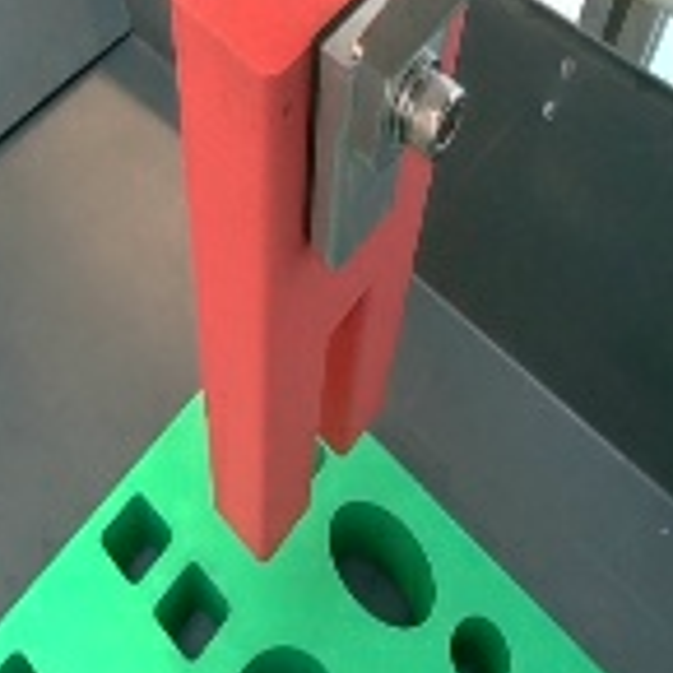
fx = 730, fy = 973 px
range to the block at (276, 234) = 13.2 cm
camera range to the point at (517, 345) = 46.1 cm
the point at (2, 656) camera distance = 30.9 cm
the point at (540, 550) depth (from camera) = 41.3 cm
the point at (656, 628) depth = 40.1 cm
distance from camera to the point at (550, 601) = 40.1 cm
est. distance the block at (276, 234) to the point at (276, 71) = 3.0 cm
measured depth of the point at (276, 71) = 10.6 cm
